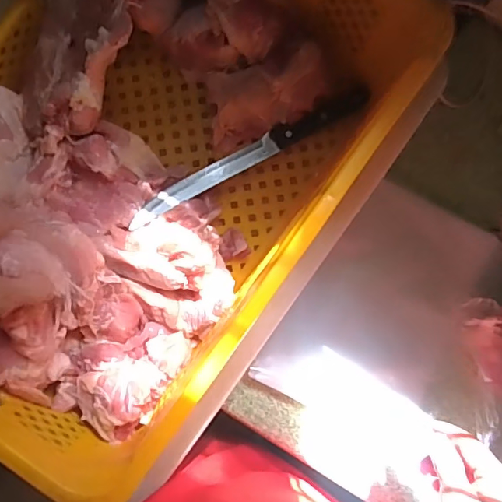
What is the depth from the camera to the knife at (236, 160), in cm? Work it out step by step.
Opposite edges: (135, 216), (369, 90)
True span across the line of sight ≈ 29.0 cm
Apparent span = √((369 - 135)² + (216 - 90)²) = 266 px
Focal length ≈ 490 px
Depth = focal length · true span / apparent span = 490 · 29.0 / 266 = 53.4 cm
